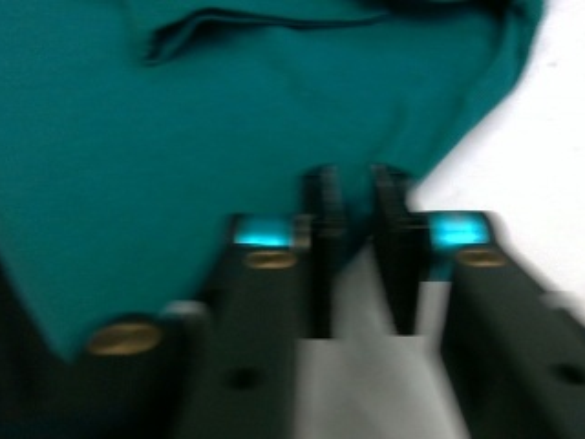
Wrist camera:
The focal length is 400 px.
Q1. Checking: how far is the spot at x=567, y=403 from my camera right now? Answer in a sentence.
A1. Along the camera's viewing axis, the spot at x=567, y=403 is 4 cm out.

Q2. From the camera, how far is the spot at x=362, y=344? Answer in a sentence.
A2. The z-distance from the camera to the spot at x=362, y=344 is 9 cm.

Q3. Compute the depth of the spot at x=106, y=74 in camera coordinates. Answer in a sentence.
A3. The depth of the spot at x=106, y=74 is 15 cm.

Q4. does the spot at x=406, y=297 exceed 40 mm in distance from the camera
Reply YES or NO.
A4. YES.

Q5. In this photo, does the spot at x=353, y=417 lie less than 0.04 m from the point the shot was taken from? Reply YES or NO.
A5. NO.

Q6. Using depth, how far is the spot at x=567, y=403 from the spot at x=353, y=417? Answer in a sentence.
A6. The spot at x=567, y=403 and the spot at x=353, y=417 are 5 cm apart.

